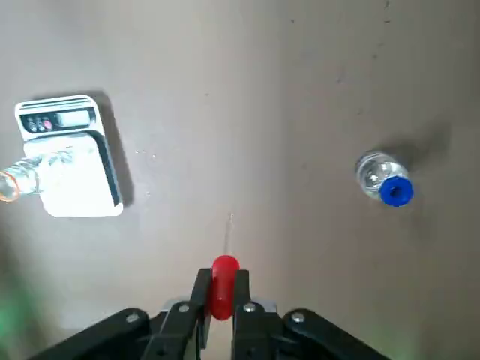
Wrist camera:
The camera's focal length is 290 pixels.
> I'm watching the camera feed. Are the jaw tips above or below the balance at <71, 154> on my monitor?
The jaw tips appear below the balance at <71, 154> in the photo.
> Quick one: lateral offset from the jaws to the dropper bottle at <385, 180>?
My estimate is 18.0 cm right.
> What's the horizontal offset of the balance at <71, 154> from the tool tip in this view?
Roughly 26.6 cm left.
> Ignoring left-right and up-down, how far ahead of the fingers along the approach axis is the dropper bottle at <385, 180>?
That'd be 19.5 cm.
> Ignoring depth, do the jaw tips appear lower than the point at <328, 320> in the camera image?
No.
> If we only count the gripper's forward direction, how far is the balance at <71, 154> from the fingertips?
Something like 31.9 cm.
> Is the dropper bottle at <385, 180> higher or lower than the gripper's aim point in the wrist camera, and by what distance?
Looks like 3.3 cm up.
